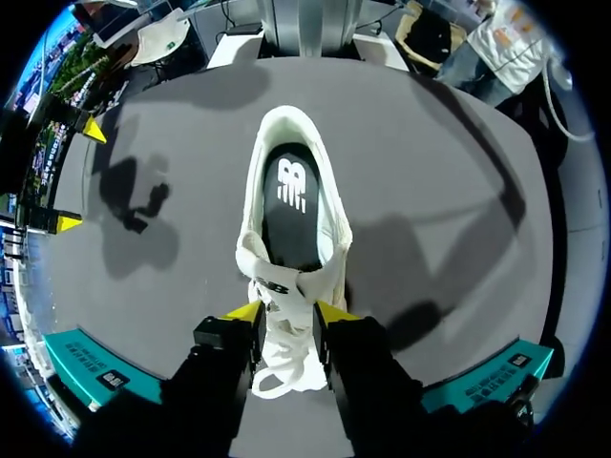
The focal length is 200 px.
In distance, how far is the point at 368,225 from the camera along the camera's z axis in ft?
0.82

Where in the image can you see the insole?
[294, 206]

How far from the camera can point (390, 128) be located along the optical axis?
0.878 ft

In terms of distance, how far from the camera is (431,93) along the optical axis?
0.28 m

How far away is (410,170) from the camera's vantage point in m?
0.26

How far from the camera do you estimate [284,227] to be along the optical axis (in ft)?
0.70

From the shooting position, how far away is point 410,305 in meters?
0.23

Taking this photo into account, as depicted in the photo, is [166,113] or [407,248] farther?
[166,113]

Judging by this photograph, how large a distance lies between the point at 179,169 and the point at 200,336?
0.28m

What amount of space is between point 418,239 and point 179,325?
36.3 centimetres

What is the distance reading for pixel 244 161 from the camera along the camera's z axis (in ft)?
0.87

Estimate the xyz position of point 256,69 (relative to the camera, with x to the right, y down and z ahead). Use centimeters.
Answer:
(-8.1, -30.4, 29.2)

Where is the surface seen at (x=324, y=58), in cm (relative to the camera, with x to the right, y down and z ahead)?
(5.0, -33.5, 29.3)

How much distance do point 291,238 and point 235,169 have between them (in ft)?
0.43

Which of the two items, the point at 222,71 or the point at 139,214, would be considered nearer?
the point at 139,214

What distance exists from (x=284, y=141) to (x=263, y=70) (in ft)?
0.80

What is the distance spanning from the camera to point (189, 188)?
10.32 inches

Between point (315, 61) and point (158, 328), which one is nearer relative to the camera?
point (158, 328)
